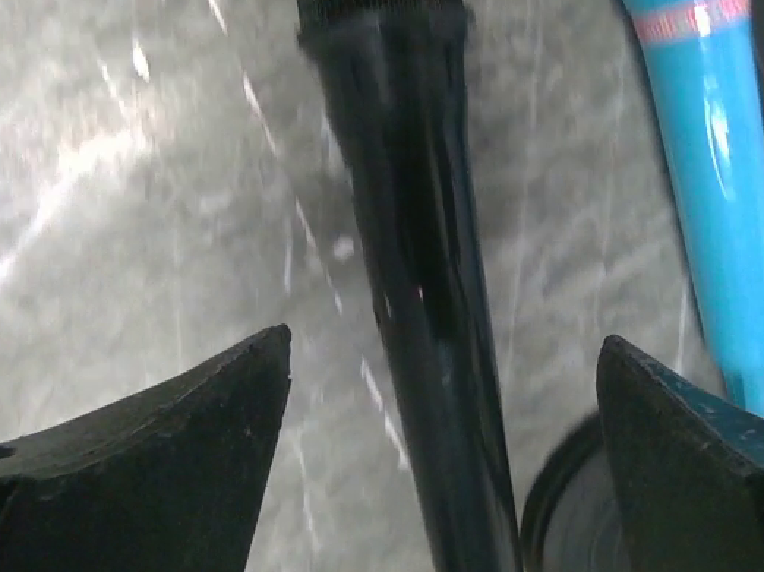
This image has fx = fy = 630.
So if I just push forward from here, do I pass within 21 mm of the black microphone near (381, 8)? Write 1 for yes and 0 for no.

0

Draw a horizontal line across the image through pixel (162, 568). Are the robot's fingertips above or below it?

In the image, the robot's fingertips are above pixel (162, 568).

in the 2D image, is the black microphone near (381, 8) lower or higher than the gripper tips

In the 2D image, the black microphone near (381, 8) appears higher than the gripper tips.

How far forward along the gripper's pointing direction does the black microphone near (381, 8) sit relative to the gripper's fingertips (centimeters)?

Close to 6.9 cm.

